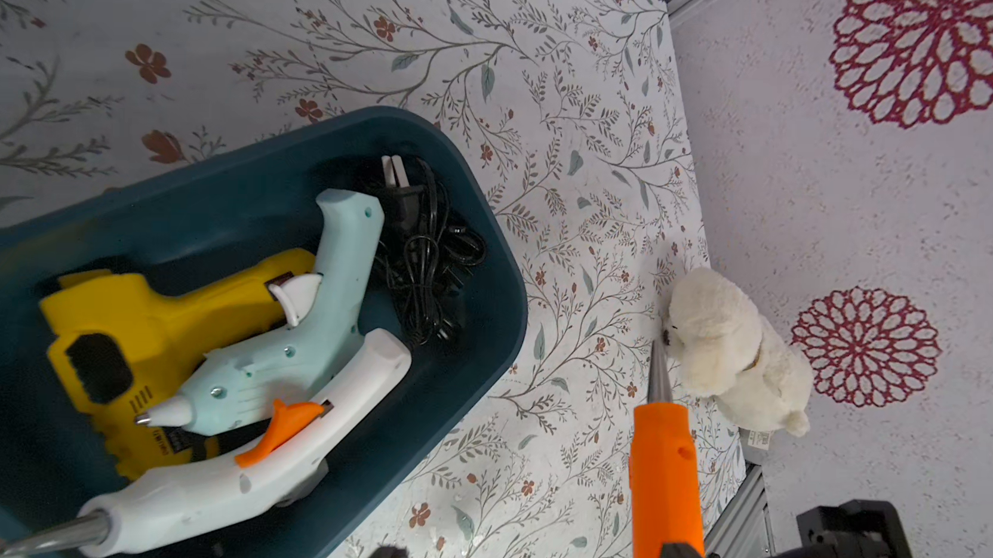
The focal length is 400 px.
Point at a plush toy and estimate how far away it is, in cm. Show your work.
Location: (730, 350)
Opposite edges: (671, 296), (803, 434)
Apparent span = √((803 − 671)² + (434 − 296)²) = 191 px
Actual span ≈ 23.9 cm
Depth = focal length × actual span / apparent span = 400 × 23.9 / 191 = 50.1 cm
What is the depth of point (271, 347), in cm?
19.5
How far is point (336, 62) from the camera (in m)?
0.26
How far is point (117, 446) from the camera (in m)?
0.17
